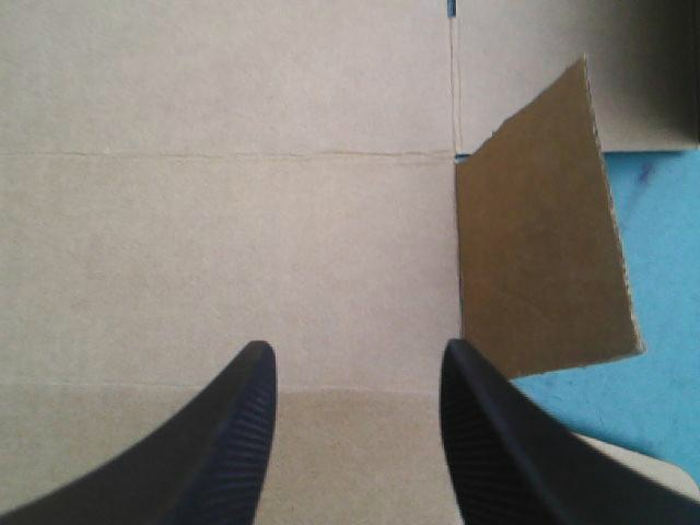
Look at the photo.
Pixel (456, 260) sits 237 mm from the camera.
Relative to the camera, pixel (354, 436) sits at a depth of 228 mm.
The z-distance from the camera to pixel (619, 325) is 144 mm.
Along the camera's viewing axis, pixel (258, 63) is 249 mm out.
The distance from the camera to pixel (340, 81) is 247 mm.
Along the camera's viewing axis, pixel (632, 401) is 230 mm out.
Pixel (93, 393) appears at a camera distance of 235 mm.
